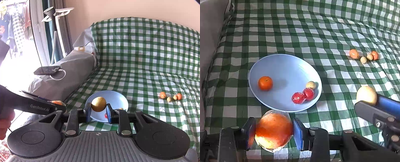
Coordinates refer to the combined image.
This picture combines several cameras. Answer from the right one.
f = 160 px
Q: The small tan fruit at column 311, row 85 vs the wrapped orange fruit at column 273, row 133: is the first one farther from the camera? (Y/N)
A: Y
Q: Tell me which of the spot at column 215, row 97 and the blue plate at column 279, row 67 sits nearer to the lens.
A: Closer: the spot at column 215, row 97
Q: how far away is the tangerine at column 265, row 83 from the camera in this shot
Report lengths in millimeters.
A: 382 mm from the camera.
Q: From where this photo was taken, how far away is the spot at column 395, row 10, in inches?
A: 30.4 in from the camera.
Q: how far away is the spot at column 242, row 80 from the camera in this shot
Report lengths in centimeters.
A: Maybe 40.2 cm.
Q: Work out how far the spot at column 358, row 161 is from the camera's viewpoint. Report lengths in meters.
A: Somewhere near 0.063 m.
